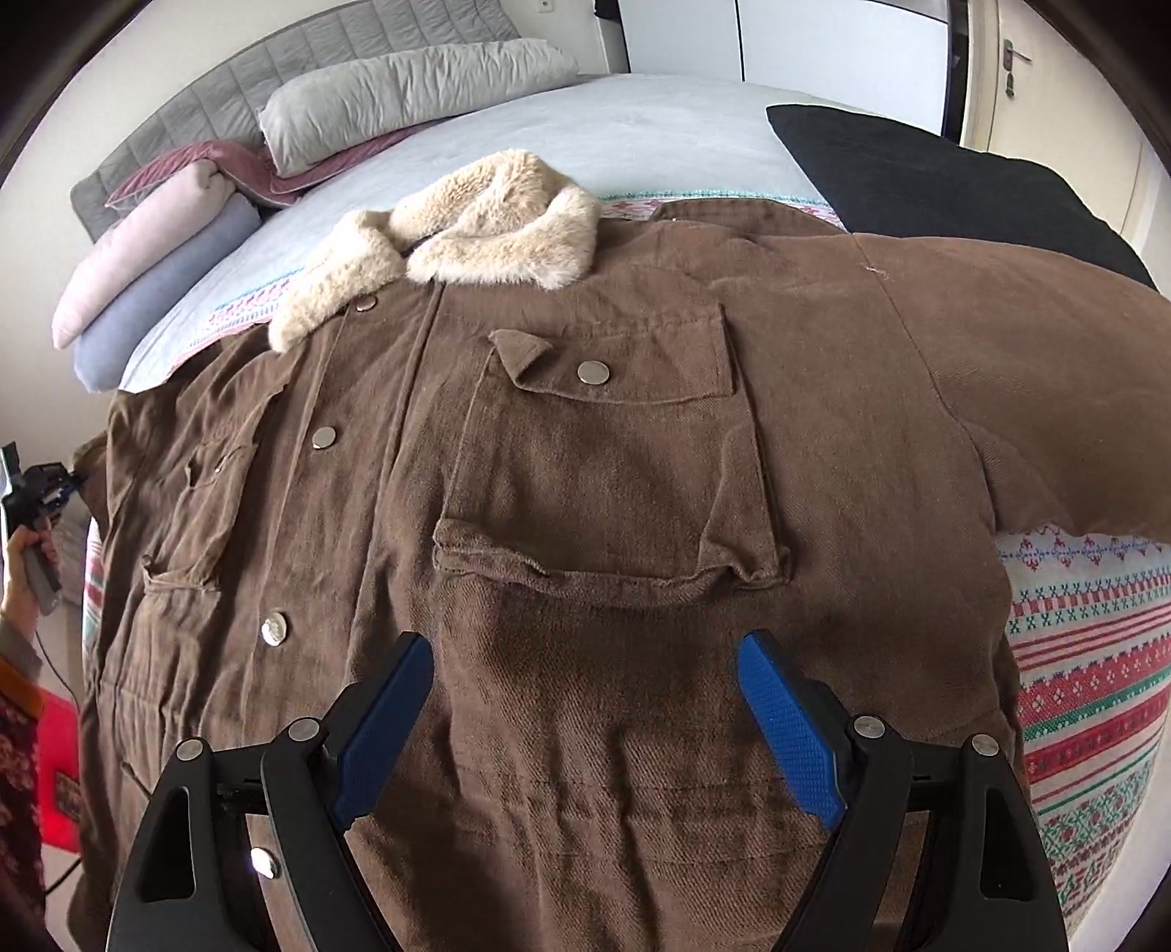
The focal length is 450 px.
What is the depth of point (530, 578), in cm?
13.1
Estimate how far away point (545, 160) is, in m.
0.44
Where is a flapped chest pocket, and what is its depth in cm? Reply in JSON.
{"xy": [607, 477], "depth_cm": 15.0}
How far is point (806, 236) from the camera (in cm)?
19.6
